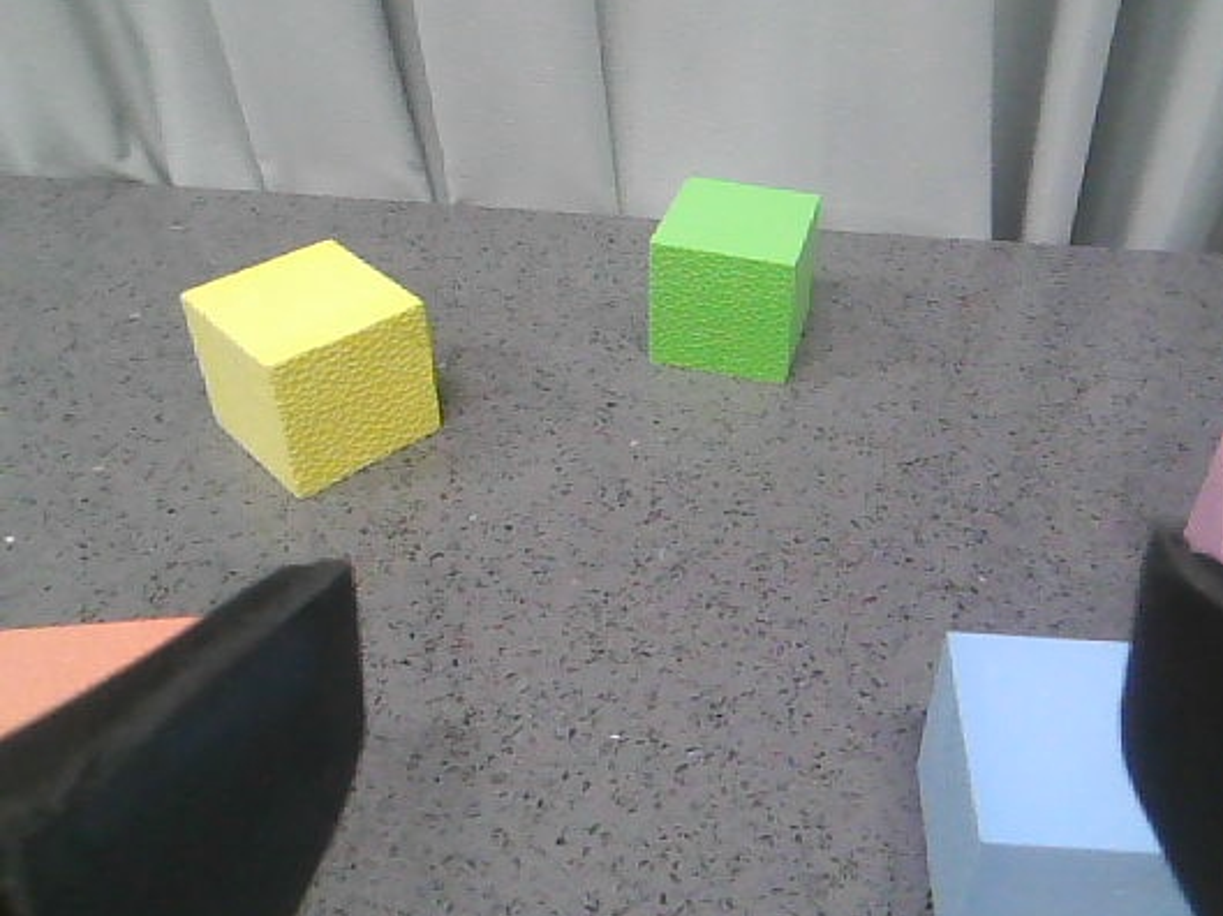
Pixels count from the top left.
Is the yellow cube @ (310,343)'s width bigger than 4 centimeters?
Yes.

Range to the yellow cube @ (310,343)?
I'd estimate 38.9 centimeters.

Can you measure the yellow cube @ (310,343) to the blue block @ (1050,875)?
~28.1 centimeters

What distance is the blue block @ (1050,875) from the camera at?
It's about 26.0 centimeters away.

